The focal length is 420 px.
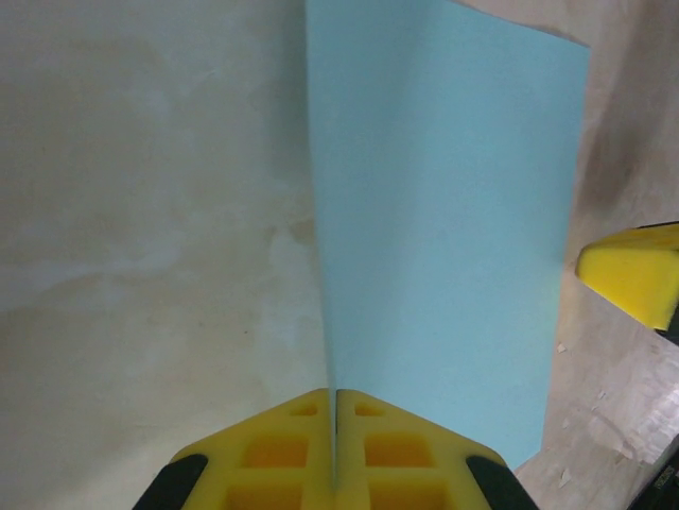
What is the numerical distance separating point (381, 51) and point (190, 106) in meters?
0.056

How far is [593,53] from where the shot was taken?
0.180 meters

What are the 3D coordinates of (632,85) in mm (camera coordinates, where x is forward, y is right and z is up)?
(209, 152, 87)

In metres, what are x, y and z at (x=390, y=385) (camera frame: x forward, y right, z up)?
(0.140, 0.020, -0.042)

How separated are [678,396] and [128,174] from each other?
1.621 feet

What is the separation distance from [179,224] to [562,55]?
0.539 feet

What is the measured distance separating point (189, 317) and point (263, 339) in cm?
2.1

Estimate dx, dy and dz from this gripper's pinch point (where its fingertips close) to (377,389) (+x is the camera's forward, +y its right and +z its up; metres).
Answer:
(0.043, 0.014, -0.008)

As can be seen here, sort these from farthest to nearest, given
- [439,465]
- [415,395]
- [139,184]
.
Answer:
[415,395], [139,184], [439,465]

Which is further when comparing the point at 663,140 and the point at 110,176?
the point at 663,140

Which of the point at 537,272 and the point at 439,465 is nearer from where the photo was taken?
the point at 439,465

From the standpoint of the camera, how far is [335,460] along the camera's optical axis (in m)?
0.063

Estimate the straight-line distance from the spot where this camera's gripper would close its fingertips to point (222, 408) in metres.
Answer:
0.030

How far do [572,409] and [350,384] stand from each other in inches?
7.05

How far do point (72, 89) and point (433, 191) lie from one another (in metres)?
0.100

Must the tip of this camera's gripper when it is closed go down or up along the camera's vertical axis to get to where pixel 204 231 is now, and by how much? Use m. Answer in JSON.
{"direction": "up", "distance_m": 0.040}

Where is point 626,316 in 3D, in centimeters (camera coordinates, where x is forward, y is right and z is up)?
(26.3, 18.8, -3.7)

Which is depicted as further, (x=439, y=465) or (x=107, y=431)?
(x=107, y=431)

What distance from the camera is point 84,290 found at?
0.081 meters

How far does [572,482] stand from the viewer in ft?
0.861

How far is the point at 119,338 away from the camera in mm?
86

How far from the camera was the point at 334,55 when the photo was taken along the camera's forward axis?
104 millimetres

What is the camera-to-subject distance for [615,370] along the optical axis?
0.891 feet

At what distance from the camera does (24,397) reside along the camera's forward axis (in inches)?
3.07

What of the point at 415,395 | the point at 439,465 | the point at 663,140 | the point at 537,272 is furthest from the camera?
the point at 663,140

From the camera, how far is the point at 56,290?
0.255 feet

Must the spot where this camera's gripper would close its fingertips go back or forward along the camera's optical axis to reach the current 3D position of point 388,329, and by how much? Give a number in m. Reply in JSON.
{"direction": "forward", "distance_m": 0.041}
